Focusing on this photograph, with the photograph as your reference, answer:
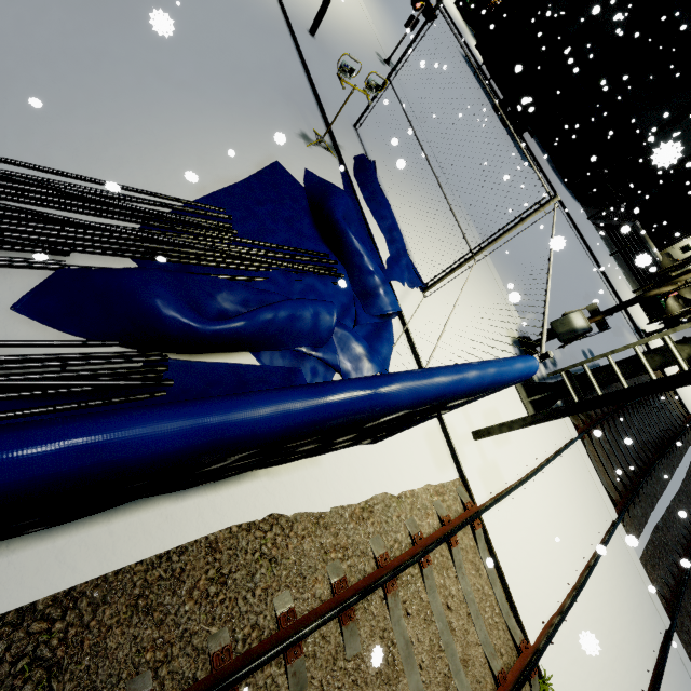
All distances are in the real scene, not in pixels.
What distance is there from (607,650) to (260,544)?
23.7 feet

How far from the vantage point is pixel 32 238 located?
12.3 ft

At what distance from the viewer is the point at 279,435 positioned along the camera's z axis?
1.24m

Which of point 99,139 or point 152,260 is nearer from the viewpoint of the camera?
point 152,260

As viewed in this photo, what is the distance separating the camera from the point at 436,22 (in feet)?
82.6

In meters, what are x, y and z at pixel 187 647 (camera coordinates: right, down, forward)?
(-1.41, 2.70, 3.09)

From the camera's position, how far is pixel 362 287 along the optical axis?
21.5 ft

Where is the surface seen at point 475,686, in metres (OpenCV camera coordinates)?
(1.75, 4.59, 4.66)

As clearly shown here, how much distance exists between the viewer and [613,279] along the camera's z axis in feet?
72.5

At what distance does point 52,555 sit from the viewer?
294 centimetres

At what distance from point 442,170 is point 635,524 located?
12363 millimetres

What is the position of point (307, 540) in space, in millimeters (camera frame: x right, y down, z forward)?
(-463, 2353, 4172)

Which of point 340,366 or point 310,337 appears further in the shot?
point 340,366

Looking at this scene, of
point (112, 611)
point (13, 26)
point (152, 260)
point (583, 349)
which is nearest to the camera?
point (112, 611)

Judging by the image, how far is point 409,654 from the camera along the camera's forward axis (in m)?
4.29

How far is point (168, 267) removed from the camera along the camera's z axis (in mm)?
4648

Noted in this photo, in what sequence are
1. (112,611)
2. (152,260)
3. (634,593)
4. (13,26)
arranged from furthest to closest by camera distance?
(634,593) → (13,26) → (152,260) → (112,611)

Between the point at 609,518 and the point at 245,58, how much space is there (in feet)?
46.2

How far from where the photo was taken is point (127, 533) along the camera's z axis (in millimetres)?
3279

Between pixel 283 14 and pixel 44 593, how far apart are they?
546 inches

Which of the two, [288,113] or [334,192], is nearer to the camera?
[334,192]

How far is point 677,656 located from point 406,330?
9.60 meters

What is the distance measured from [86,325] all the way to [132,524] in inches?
81.9
